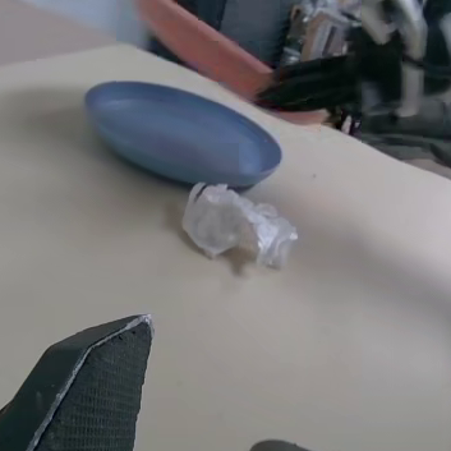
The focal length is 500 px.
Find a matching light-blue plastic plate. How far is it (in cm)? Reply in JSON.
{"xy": [183, 132], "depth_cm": 51.4}
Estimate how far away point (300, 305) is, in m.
0.352
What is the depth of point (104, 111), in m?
0.472
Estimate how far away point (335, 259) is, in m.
0.417
